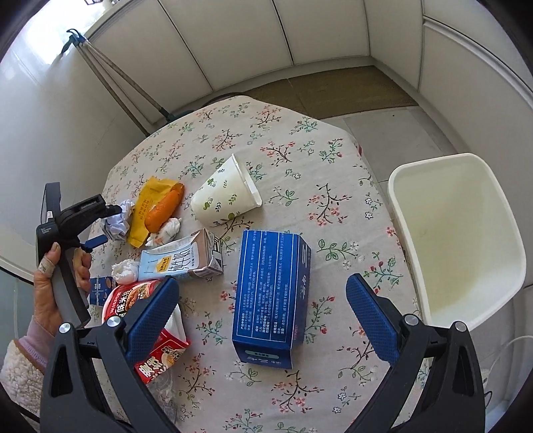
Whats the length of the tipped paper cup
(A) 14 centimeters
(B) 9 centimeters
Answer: B
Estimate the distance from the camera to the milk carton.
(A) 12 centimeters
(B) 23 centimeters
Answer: B
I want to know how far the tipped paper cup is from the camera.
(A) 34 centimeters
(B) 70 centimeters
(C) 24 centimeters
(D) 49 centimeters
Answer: C
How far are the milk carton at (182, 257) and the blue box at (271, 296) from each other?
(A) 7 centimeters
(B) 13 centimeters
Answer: B
